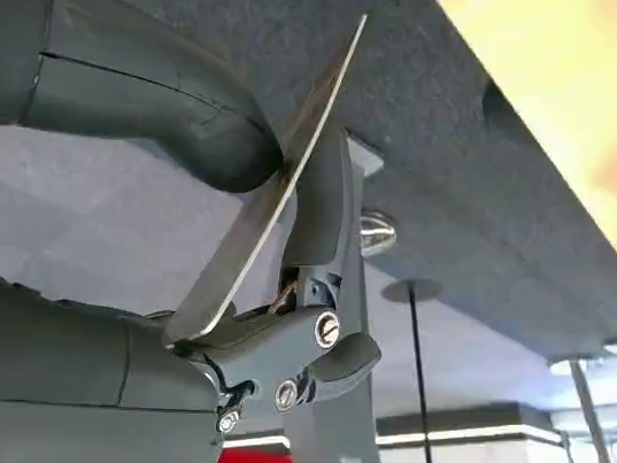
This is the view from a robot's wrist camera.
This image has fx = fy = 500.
Query: So how far away from us is the spot at pixel (168, 238) in this picture? A rough figure will do.
Result: 2.0m.
Query: Tell me if the spot at pixel (160, 180) is farther away than the spot at pixel (457, 121). (Y/N)
Result: Y.
Query: Estimate how far from the lens the spot at pixel (438, 114) is. A rough figure will do.
Result: 1.3m.
